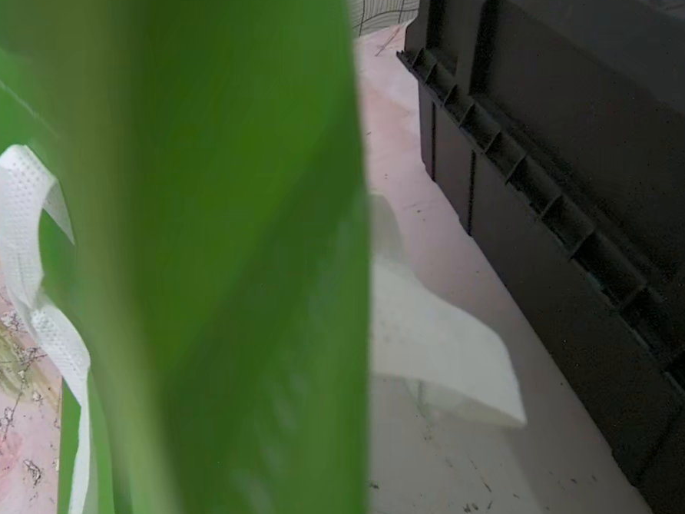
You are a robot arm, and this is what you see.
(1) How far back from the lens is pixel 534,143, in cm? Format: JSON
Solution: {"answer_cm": 29.0}
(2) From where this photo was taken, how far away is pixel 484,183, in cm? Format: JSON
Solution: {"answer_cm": 35.3}
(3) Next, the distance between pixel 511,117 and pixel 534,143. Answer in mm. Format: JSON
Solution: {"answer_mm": 26}
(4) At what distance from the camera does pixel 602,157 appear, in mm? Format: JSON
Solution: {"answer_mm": 245}
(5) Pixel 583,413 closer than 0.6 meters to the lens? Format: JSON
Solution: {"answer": true}
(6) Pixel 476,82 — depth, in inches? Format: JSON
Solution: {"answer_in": 13.0}
